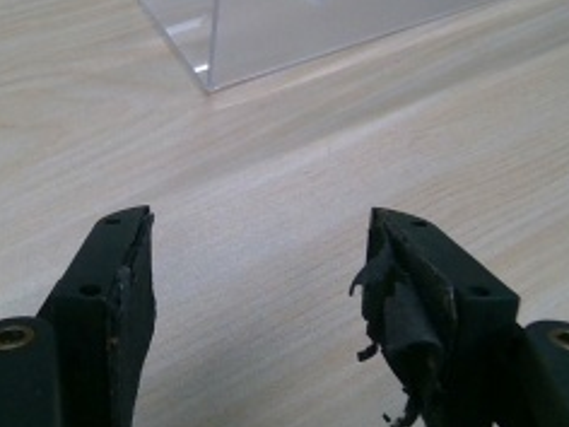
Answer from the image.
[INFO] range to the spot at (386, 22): 20.4 cm
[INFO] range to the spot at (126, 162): 15.8 cm
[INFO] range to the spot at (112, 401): 7.2 cm
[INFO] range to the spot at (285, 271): 14.7 cm
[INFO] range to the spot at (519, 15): 23.4 cm
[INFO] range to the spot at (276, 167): 16.7 cm
